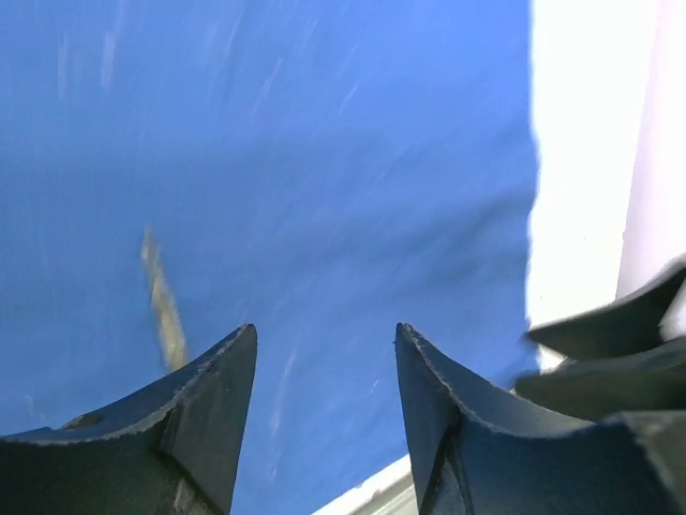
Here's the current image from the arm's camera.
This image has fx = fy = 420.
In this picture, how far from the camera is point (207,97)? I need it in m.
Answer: 0.215
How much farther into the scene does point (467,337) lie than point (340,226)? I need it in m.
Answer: 0.122
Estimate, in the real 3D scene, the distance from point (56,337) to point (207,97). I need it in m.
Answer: 0.138
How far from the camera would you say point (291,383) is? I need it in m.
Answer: 0.283
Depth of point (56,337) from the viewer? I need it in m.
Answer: 0.193
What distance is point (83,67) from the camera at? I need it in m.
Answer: 0.182
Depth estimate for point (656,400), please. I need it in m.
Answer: 0.209
